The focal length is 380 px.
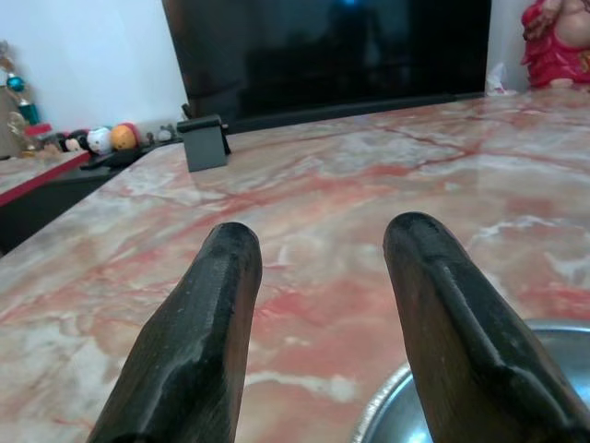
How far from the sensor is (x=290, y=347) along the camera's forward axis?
0.773ft

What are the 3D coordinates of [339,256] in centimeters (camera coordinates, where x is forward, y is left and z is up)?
(31.9, -3.4, -2.9)

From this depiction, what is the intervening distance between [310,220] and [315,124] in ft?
1.469

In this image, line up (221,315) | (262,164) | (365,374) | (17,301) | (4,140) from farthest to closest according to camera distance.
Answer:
(4,140)
(262,164)
(17,301)
(365,374)
(221,315)

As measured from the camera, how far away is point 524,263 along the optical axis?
0.901 feet

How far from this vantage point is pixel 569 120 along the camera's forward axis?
556 mm

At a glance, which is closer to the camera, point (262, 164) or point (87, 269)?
point (87, 269)

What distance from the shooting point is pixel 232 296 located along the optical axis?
2.70 inches

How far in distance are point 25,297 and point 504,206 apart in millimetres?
459

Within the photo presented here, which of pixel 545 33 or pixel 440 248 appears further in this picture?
pixel 545 33

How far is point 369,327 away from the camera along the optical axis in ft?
0.789

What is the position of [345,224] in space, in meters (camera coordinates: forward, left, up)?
(0.365, -0.045, -0.003)

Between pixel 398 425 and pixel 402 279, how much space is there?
94mm

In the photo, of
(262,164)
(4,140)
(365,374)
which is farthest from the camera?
(4,140)

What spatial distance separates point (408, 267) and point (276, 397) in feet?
0.510

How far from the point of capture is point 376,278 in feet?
0.932

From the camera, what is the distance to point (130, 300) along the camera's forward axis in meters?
0.310

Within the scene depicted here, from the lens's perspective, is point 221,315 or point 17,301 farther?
point 17,301

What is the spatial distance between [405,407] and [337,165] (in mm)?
401

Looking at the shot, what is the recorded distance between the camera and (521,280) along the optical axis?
0.849ft

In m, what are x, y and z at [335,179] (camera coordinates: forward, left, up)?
(0.478, -0.046, 0.053)

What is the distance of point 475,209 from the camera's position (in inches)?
14.02

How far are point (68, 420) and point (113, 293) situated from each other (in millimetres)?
124
